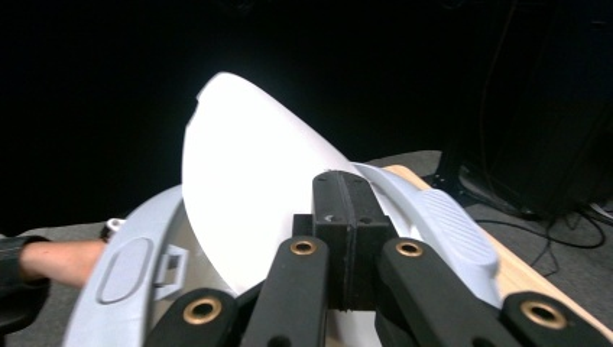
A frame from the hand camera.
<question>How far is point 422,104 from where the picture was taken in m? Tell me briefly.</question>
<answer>Close to 1.39 meters.</answer>
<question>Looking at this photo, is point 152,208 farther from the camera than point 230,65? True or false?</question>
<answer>false</answer>
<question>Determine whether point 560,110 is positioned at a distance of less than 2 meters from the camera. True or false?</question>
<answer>true</answer>
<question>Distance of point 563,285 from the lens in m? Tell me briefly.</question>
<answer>Estimated at 1.23 meters.</answer>
